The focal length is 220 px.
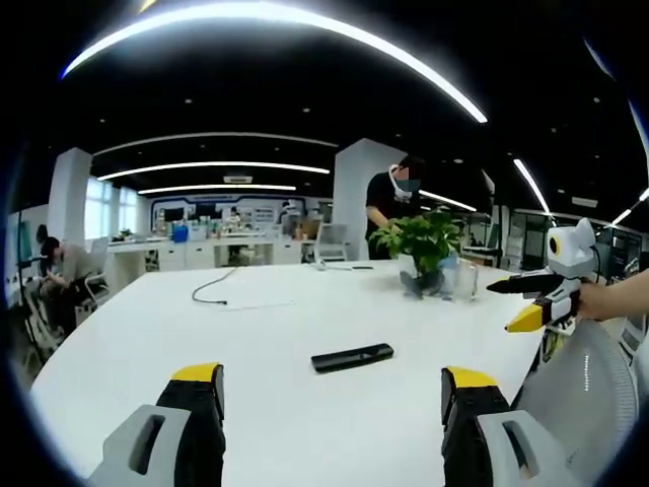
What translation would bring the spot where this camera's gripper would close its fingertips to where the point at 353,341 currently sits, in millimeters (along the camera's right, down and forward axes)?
(35, 106, 293)

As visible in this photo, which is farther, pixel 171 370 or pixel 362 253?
pixel 362 253

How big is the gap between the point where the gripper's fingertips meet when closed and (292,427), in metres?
0.169

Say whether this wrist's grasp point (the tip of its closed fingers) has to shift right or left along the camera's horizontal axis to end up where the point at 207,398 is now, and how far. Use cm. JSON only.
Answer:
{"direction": "left", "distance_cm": 5.7}

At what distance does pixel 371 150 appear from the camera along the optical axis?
3.212 m

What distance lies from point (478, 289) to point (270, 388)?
899 mm

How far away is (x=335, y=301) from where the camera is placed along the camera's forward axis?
2.120 feet

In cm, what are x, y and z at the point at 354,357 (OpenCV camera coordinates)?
(2.9, 15.7, 33.7)

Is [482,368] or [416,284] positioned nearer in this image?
[482,368]

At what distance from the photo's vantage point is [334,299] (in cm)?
66.2

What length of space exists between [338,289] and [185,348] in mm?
553

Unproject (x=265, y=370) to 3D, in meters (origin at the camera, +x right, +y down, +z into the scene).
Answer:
(-0.117, 0.172, 0.303)

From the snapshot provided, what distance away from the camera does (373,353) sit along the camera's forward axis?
350 mm

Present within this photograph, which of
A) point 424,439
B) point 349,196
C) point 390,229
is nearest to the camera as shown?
point 424,439

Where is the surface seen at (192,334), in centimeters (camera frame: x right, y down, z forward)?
(-31.5, 15.2, 37.1)

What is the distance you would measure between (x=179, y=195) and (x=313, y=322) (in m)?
6.292

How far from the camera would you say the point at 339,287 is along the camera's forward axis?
79.9 centimetres

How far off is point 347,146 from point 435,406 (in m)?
4.225

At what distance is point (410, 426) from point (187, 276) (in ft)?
3.290

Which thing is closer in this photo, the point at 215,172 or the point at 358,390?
the point at 358,390

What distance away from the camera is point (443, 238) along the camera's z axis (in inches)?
27.77

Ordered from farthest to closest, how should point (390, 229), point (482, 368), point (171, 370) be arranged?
point (390, 229), point (482, 368), point (171, 370)

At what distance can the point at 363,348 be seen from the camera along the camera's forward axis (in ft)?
1.196

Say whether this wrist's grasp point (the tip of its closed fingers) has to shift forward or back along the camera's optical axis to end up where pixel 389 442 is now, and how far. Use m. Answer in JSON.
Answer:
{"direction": "forward", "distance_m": 0.051}

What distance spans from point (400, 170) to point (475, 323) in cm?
141.5

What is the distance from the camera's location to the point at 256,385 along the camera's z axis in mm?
267

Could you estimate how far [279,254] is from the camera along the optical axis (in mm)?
2810
